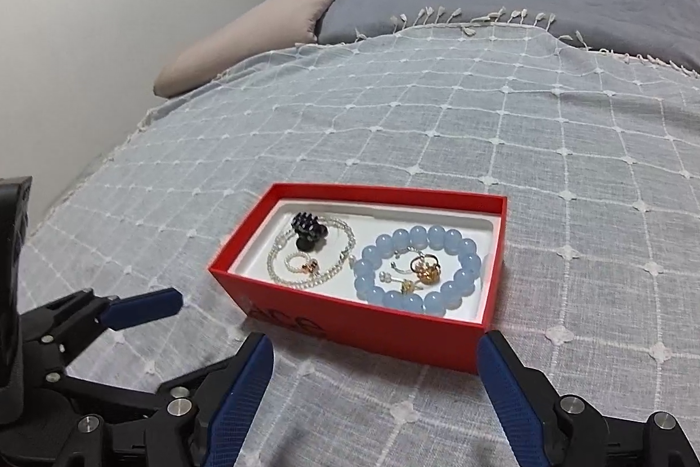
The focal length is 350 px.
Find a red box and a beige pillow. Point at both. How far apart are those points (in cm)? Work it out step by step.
Red box: at (423, 338), depth ≈ 17.1 cm
Beige pillow: at (285, 21), depth ≈ 77.7 cm
Difference across the image ≈ 71.3 cm
Depth difference = 77.7 - 17.1 = 60.6 cm
Distance = sqrt(difference across the image^2 + depth difference^2) = sqrt(71.3^2 + 60.6^2) = 93.6 cm
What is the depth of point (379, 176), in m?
0.332
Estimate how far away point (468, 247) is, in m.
0.197
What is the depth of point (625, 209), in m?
0.238
